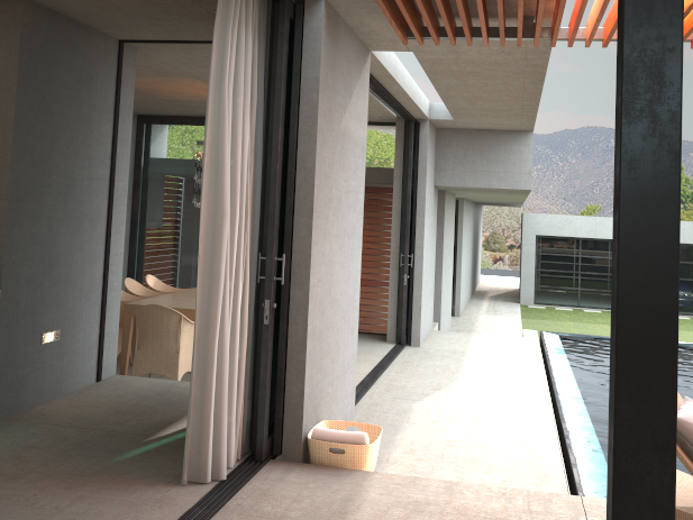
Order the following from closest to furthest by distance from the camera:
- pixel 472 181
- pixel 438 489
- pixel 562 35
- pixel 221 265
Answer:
pixel 221 265 → pixel 438 489 → pixel 562 35 → pixel 472 181

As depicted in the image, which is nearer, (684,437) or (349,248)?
(684,437)

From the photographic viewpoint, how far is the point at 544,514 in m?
5.75

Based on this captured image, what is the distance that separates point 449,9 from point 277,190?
157cm

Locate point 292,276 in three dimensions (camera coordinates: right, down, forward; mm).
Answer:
(-346, 105, 6416)

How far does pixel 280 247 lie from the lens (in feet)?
21.4

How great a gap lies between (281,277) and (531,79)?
4563mm

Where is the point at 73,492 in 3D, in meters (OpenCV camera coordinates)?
(-1.46, 1.23, 5.41)

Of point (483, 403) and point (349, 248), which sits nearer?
point (349, 248)

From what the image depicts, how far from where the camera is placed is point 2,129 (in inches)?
264

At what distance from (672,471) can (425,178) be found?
12.4 m

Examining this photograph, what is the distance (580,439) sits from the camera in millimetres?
9231

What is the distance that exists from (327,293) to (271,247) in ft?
2.98

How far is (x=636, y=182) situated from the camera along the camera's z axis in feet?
7.13

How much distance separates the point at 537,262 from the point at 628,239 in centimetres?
2962

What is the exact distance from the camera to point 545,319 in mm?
26754

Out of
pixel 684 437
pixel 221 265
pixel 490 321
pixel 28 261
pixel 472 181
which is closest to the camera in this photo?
pixel 684 437

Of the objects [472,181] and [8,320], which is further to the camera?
[472,181]

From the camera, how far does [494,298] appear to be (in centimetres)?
3292

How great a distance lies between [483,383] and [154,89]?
5.28 metres

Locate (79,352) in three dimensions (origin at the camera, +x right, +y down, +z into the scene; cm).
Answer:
(-218, 75, 813)

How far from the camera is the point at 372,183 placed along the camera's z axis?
54.7 ft

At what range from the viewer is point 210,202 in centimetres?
570
